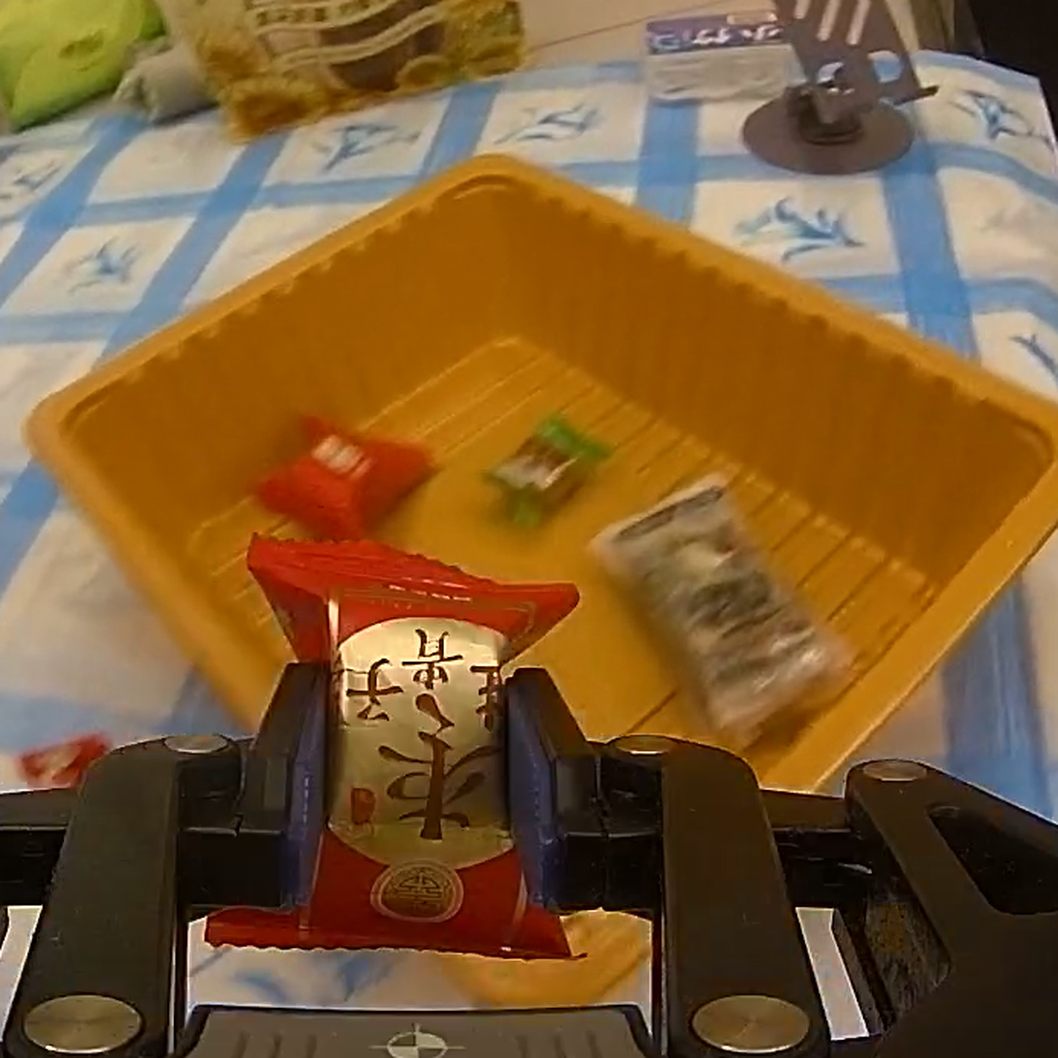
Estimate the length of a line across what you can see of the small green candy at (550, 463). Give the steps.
Physical size ≈ 3.8 cm
Opposite edges: (505, 507), (584, 432)
Size in the image = √((584 - 505)² + (507 - 432)²) = 109 px
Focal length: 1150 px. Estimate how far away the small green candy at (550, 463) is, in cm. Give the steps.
Depth = focal length · physical size / size in the image = 1150 · 3.8 / 109 = 40.1 cm
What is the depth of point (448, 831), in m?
0.125
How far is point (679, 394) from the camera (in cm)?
39.8
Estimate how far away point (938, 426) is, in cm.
31.1
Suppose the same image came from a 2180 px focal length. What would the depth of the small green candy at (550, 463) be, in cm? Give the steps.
Depth = focal length · physical size / size in the image = 2180 · 3.8 / 109 = 76.0 cm
